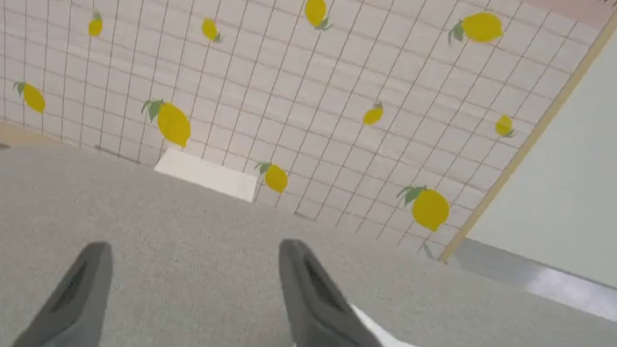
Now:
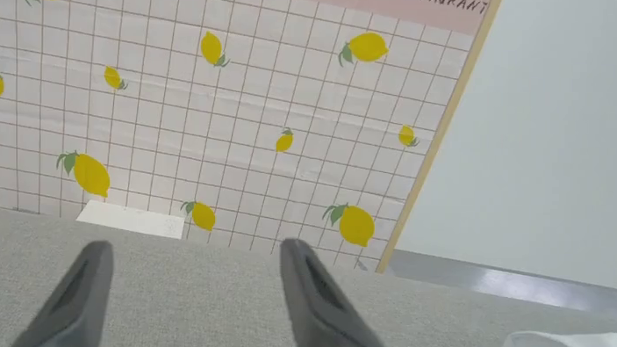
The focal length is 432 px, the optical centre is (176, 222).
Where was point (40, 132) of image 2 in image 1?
[131, 76]
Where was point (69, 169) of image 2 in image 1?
[153, 116]
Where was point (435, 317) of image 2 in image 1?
[506, 319]
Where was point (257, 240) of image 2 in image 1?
[325, 209]
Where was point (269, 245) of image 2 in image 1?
[335, 217]
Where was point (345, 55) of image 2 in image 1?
[456, 33]
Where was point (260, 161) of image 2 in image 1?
[344, 131]
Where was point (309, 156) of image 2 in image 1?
[395, 133]
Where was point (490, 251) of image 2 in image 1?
[562, 254]
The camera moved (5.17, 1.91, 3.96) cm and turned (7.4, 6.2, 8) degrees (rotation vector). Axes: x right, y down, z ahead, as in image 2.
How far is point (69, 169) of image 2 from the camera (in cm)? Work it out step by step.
In image 1: (153, 116)
Lens distortion: small
Without the rotation = (153, 116) rotated by (-7.4, -6.2, -8) degrees = (96, 180)
Parallax in x = 96 − 69 = 27 px
Pixels from centre = 96 − 176 = -80 px
Depth = (focal length × move right − pixels from centre × move ahead) / parallax = (432 × 5.17 − (-80) × 3.96) / 27 = (2233.44 − (-316.8)) / 27 = 2550.24 / 27 = 94.5 cm
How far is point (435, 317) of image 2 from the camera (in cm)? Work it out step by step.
In image 1: (506, 319)
Lens distortion: too large to triangulate
Depth ≈ 38.7 cm
